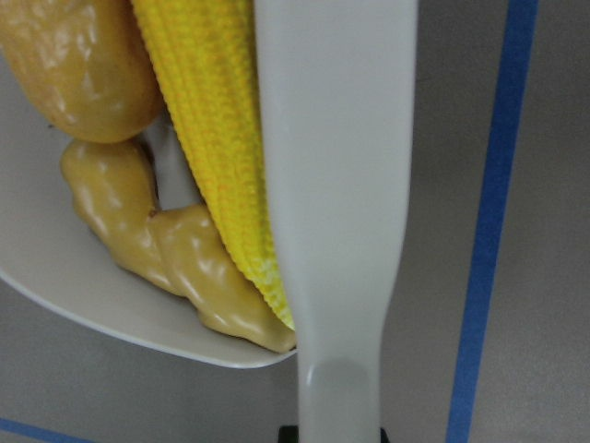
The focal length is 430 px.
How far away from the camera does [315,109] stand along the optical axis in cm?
9.9

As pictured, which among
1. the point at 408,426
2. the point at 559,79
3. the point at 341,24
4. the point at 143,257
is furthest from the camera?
the point at 408,426

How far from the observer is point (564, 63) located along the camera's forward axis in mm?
153

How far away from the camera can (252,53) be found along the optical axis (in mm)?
126

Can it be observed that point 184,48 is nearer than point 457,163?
Yes

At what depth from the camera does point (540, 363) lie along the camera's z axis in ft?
0.607

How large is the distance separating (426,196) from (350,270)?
8.3cm

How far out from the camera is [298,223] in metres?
0.107

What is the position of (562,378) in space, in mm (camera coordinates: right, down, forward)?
(116, 69, 184)

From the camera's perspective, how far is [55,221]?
0.202m

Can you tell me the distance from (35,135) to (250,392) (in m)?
0.168

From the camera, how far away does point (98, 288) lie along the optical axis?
19.6 centimetres

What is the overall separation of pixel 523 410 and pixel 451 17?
17.1 centimetres

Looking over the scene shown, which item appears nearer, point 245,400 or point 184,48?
point 184,48

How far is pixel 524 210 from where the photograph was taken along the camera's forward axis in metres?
0.170

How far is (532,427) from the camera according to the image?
7.63 inches

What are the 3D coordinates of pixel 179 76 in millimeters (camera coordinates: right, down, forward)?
(-37, -45, 133)

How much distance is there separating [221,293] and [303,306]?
0.067 m

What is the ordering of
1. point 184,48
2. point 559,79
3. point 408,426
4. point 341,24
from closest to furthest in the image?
1. point 341,24
2. point 184,48
3. point 559,79
4. point 408,426

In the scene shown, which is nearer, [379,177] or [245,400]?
[379,177]

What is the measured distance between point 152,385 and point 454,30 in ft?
0.774

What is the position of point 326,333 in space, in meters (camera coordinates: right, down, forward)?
(0.008, 0.031, 0.115)

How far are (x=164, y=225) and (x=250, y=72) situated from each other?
0.256ft
